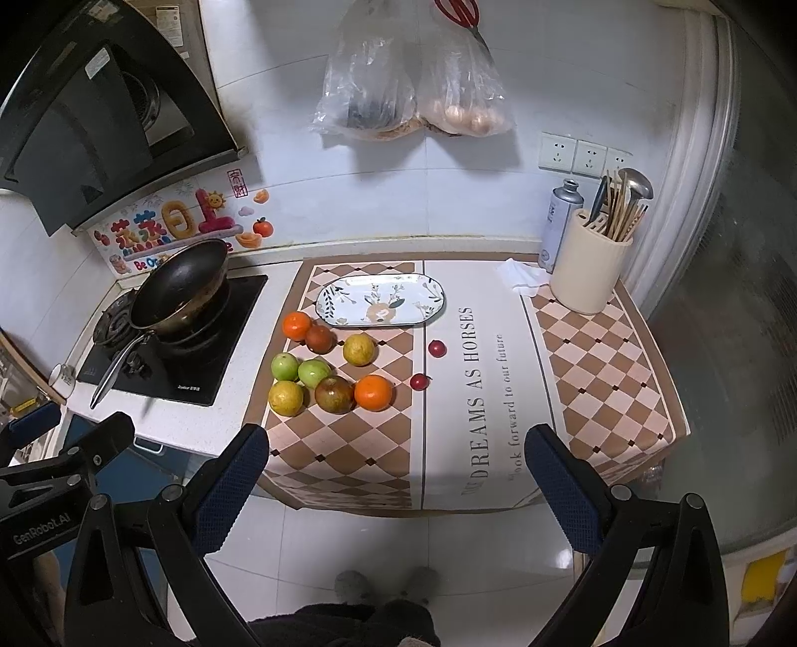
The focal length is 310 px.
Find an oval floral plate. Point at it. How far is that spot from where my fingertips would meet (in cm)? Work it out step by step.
Where the fingertips would meet: pixel (399, 422), depth: about 12.9 cm
Oval floral plate: pixel (380, 299), depth: about 66.9 cm
Ahead = object depth - fingertip depth = 66.9 - 12.9 = 54.0 cm
Right of the fingertips: about -3.7 cm
Down from the fingertips: about -11.9 cm
Straight-line distance = sqrt(ahead^2 + right^2 + down^2) = sqrt(54.0^2 + (-3.7)^2 + (-11.9)^2) = 55.4 cm
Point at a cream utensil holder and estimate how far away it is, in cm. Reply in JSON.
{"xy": [591, 259], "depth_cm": 51.2}
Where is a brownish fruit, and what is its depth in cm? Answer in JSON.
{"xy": [333, 391], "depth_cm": 48.0}
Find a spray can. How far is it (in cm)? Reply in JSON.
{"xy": [566, 198], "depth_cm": 55.2}
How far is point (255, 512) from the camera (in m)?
1.06
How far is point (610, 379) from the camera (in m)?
0.50
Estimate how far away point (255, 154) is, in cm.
57.0
